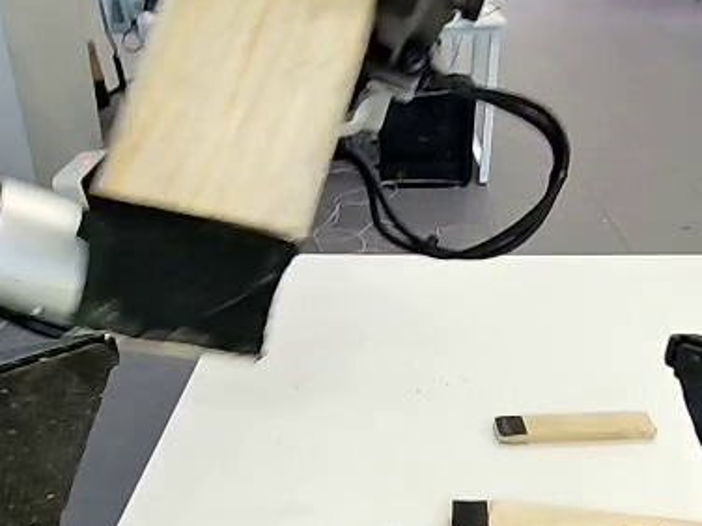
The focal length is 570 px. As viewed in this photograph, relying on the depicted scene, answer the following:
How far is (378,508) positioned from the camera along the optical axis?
415mm

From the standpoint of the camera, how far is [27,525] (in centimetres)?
7.6

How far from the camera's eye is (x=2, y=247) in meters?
0.307

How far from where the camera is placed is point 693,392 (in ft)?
0.278

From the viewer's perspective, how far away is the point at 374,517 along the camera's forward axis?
0.409m

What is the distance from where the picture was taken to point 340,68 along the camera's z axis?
0.175 m

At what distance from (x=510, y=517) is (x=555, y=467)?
7.4 cm

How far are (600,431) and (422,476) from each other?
15.4cm

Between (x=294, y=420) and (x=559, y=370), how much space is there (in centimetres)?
25.9

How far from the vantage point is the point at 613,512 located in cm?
39.1

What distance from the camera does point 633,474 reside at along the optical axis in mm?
420

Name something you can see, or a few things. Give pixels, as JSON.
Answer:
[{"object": "held leg", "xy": [256, 38]}]

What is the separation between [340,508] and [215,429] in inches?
5.71

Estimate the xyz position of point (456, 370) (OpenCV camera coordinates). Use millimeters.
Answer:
(104, 106, 546)

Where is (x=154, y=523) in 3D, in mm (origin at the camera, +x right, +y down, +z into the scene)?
(-148, 197, 426)
